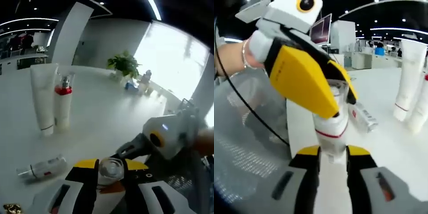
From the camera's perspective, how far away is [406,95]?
5.19 inches

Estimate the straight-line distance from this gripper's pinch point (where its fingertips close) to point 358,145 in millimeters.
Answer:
50

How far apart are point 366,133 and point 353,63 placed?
151.60 inches

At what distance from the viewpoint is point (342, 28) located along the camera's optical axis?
3061mm

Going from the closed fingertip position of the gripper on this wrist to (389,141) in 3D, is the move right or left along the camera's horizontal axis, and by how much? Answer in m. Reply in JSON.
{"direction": "right", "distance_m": 0.104}

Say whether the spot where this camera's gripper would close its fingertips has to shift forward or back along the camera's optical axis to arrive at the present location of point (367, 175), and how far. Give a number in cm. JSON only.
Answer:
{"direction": "back", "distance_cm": 7.8}

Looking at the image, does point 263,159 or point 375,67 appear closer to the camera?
point 263,159

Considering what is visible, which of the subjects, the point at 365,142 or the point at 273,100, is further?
the point at 273,100

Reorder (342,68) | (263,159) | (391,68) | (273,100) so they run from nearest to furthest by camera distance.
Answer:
(342,68)
(263,159)
(273,100)
(391,68)

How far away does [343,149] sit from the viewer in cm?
10.5

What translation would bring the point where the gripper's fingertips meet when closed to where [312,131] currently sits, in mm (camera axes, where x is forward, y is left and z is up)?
(69, 45, 1)

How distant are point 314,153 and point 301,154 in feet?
0.043

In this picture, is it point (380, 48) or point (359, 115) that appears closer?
point (359, 115)

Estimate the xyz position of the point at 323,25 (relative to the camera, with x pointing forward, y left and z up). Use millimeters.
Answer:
(488, 3, 590)

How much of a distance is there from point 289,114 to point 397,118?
0.945 ft

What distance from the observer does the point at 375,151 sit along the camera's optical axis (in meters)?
0.130

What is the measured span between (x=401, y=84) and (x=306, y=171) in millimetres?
221

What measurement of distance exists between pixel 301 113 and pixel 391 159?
0.237m

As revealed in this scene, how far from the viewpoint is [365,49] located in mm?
2628

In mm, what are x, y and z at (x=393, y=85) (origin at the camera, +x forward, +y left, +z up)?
(331, -334, 101)

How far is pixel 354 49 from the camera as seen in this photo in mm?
3198

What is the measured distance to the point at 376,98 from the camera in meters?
0.262

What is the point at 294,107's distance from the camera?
0.284 meters

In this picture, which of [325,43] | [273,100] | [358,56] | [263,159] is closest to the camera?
[263,159]

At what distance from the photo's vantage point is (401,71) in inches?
5.13

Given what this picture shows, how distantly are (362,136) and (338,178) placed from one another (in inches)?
3.73

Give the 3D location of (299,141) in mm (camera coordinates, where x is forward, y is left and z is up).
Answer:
(176, 44, -70)
